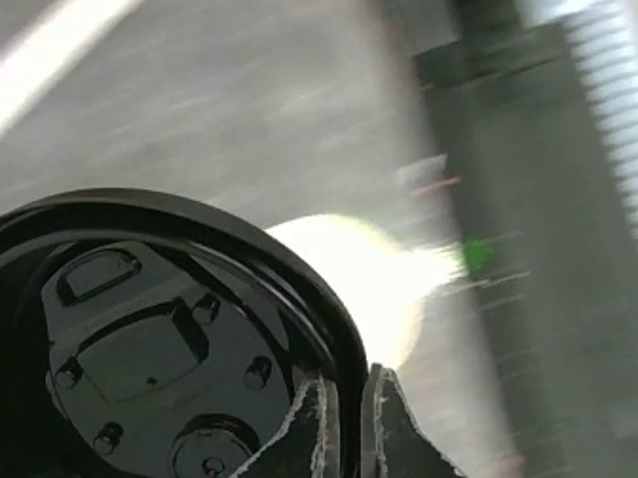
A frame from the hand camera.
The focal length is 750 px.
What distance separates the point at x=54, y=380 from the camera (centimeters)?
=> Around 16.1 cm.
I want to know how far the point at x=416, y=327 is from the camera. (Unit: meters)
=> Around 0.438 m.
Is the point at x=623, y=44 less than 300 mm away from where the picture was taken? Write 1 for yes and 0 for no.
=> 0
